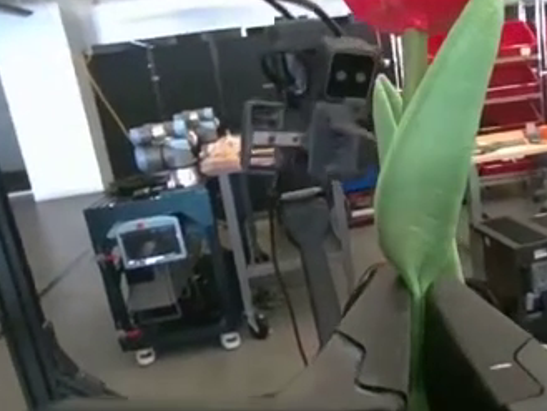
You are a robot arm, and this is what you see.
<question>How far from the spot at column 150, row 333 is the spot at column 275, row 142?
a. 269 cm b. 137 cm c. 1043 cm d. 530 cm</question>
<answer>a. 269 cm</answer>
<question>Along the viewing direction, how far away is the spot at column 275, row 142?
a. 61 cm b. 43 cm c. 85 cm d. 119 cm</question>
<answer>b. 43 cm</answer>
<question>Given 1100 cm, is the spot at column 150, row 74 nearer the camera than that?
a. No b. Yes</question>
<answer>b. Yes</answer>
